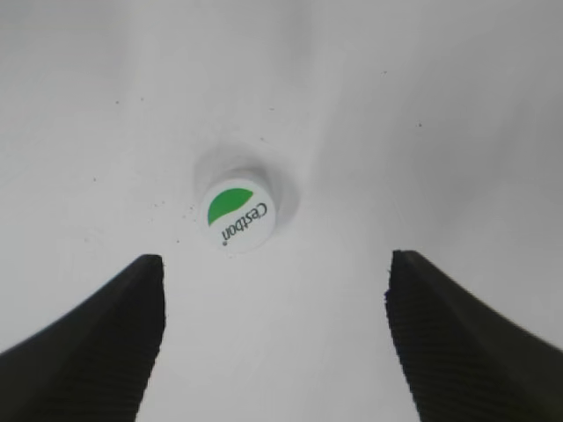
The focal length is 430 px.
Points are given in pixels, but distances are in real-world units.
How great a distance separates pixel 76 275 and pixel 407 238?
0.429ft

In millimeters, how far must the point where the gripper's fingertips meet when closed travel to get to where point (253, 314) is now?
62

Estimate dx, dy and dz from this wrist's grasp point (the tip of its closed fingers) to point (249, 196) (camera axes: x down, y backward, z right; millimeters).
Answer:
(-25, -24, -10)

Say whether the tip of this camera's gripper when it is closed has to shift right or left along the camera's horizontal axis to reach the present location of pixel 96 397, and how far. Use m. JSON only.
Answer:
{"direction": "left", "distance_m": 0.032}

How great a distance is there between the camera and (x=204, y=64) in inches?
5.86

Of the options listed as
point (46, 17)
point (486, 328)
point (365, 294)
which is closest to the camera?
point (486, 328)

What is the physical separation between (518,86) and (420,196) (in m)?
0.051

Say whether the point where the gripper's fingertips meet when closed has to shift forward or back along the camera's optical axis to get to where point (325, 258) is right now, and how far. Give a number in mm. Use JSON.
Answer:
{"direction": "forward", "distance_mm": 49}

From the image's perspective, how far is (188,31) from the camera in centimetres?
14.6

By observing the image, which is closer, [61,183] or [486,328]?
[486,328]

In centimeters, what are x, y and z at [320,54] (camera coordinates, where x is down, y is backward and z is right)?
(-4.8, -14.8, 1.3)

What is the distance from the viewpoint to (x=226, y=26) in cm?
14.5

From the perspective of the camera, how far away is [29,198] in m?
0.162

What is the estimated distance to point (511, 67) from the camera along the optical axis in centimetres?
15.1

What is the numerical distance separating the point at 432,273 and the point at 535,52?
9.7cm

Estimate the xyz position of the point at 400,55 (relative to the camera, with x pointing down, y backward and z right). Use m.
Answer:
(-0.048, -0.149, 0.040)

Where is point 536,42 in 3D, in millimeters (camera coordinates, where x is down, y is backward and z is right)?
(-52, -149, 86)

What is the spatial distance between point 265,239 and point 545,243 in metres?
0.110

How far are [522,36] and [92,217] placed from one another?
0.167 m

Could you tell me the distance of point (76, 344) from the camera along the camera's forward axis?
0.076m

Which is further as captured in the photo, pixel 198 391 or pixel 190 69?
pixel 198 391

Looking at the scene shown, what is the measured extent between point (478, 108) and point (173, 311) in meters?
0.140

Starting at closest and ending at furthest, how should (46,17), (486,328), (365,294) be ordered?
(486,328)
(46,17)
(365,294)

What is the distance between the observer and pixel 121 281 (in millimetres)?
98

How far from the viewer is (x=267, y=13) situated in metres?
0.144

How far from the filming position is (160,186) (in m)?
0.161
